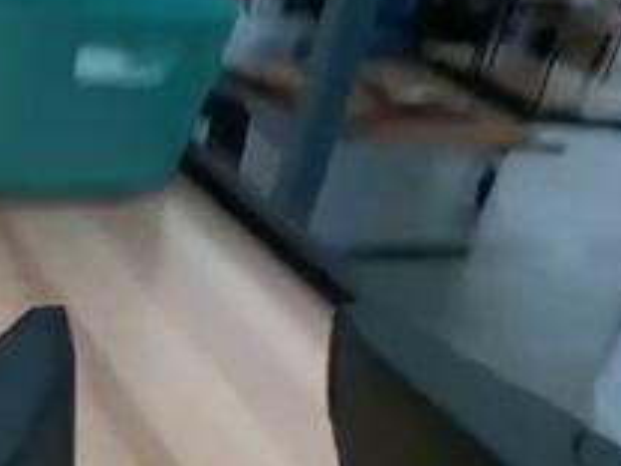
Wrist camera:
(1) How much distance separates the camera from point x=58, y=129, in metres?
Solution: 0.517
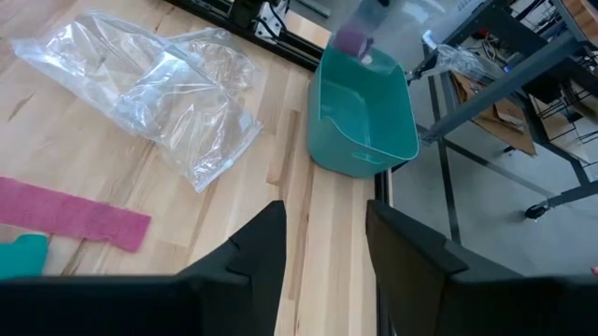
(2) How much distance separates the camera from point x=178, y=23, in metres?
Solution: 0.605
